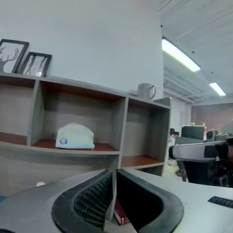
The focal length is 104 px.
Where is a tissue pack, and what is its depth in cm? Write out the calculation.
Pixel: (75, 137)
Edge pixels: (74, 123), (74, 149)
Size in pixels = 149 − 123 = 26 px
Real size ≈ 8.6 cm
Depth = focal length × real size / size in pixels = 104 × 8.6 / 26 = 34.4 cm
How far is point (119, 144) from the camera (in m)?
0.381
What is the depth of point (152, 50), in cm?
61.6
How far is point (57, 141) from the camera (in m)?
0.296
